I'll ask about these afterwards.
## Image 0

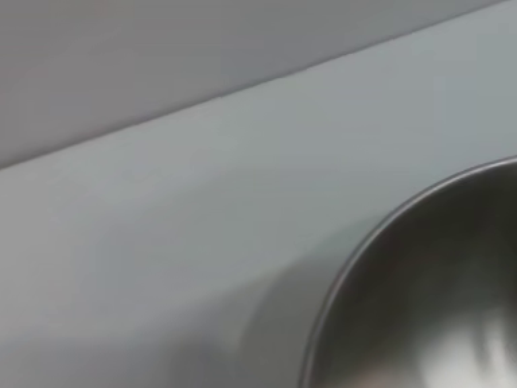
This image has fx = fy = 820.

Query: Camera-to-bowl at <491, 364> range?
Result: The camera is 32.2 cm from the bowl at <491, 364>.
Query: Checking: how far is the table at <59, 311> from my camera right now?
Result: The table at <59, 311> sits about 36.5 cm away.
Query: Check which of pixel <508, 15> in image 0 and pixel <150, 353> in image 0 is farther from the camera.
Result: Farther: pixel <508, 15> in image 0
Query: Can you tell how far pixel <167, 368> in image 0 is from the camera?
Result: Estimated at 35.2 cm.
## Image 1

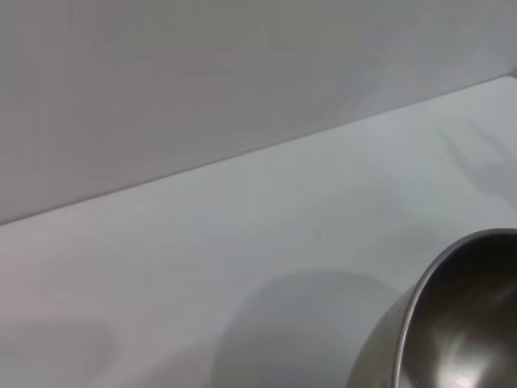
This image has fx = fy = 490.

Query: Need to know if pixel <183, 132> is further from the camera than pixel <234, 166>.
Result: Nope.
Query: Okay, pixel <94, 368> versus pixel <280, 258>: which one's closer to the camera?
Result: That's pixel <94, 368>.
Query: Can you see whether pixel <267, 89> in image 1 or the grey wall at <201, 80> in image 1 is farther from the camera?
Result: Pixel <267, 89> in image 1 lies farther out.
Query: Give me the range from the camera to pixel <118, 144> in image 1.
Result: Around 36.0 cm.
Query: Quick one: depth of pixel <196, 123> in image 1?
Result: Looks like 39.2 cm.
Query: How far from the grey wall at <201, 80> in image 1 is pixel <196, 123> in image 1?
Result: They're about 4.5 cm apart.
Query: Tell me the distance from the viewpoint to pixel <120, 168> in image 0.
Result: Pixel <120, 168> in image 0 sits about 41.6 cm away.
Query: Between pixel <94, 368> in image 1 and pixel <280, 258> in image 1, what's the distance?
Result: That's roughly 16.7 cm.
